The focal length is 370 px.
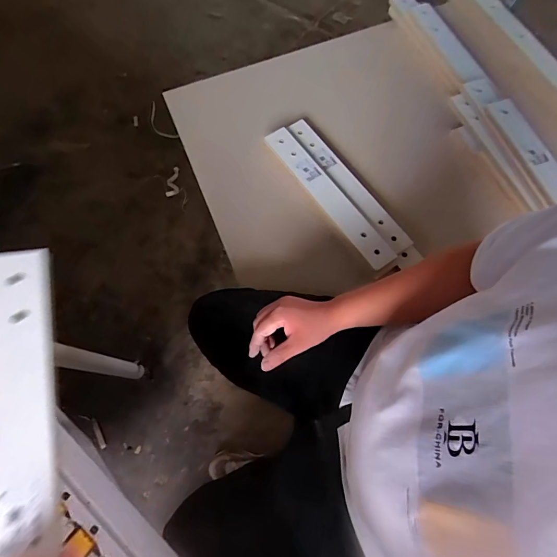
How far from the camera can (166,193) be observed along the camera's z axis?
60.78 inches

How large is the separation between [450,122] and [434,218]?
0.225 meters

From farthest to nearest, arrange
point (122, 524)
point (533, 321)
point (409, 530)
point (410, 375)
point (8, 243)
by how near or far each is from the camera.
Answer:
point (8, 243) > point (122, 524) > point (410, 375) > point (409, 530) > point (533, 321)

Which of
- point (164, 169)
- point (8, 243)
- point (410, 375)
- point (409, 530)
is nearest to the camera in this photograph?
point (409, 530)

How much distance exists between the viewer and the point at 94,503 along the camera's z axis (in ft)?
1.412

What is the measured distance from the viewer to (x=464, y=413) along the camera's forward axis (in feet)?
0.967

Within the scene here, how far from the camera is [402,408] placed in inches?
14.67

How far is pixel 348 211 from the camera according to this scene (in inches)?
30.72

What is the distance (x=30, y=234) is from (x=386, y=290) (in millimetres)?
1295

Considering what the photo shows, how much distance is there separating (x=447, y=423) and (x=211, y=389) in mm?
1117

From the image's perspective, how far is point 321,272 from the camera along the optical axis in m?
0.787

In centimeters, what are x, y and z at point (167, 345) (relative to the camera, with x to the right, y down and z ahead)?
(-41.0, 24.7, 135.7)

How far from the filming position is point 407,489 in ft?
1.089

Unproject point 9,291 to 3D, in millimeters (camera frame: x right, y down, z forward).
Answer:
(-311, 15, 426)

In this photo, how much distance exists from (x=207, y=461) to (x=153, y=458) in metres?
0.194

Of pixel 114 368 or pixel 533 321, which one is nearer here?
pixel 533 321

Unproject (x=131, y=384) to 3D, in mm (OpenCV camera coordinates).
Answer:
(-502, 361, 1259)

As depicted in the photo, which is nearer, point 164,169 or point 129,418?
point 129,418

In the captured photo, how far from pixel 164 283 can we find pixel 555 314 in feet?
4.467

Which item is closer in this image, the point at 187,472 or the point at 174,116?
the point at 174,116

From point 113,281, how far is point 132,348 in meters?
0.262

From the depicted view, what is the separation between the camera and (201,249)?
1.513 m

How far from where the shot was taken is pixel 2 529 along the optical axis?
344mm
